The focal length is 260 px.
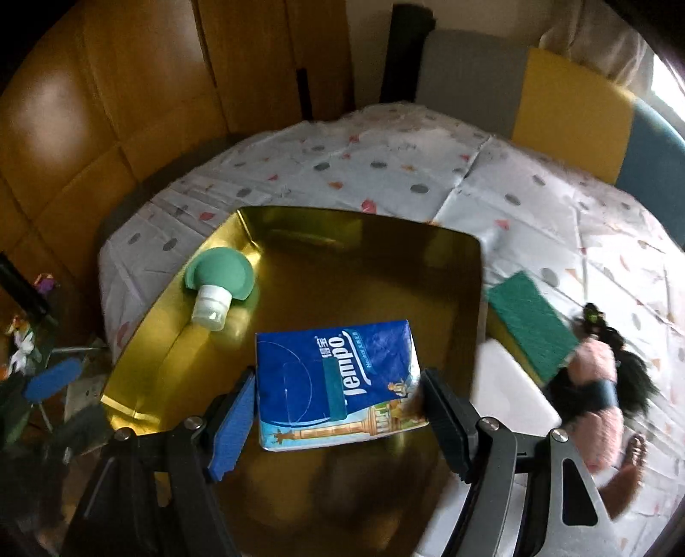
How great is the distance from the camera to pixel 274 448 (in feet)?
0.297

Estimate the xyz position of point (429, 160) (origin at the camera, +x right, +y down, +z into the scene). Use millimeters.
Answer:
(163, -254, 414)

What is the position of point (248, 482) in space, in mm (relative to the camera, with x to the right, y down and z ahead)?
(-74, 148, 165)

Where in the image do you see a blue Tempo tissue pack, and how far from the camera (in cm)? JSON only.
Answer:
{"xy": [338, 381], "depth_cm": 10.4}

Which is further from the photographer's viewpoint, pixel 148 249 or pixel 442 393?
pixel 148 249

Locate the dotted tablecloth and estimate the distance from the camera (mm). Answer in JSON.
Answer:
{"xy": [385, 171], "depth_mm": 398}

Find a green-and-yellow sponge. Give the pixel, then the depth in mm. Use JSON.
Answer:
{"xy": [531, 325], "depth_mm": 189}

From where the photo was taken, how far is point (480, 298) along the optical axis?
0.172 metres

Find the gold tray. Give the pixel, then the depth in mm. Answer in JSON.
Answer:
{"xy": [342, 239], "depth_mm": 284}

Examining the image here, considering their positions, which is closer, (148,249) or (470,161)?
(148,249)

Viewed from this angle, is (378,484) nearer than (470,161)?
Yes

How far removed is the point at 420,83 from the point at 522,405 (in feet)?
3.321

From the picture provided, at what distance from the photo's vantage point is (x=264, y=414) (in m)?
0.095

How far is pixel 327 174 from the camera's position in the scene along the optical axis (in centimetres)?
40.6

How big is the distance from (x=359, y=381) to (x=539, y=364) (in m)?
0.172

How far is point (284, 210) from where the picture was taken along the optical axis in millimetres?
280

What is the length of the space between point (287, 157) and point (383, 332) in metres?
0.483

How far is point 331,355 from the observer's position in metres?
0.109

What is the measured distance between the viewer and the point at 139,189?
0.585 m

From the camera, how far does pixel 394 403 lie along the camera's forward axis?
103 mm

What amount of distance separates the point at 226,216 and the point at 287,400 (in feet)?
1.180

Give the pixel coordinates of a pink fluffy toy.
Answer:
[600,406]

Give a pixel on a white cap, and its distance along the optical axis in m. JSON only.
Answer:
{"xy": [212, 307], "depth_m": 0.235}
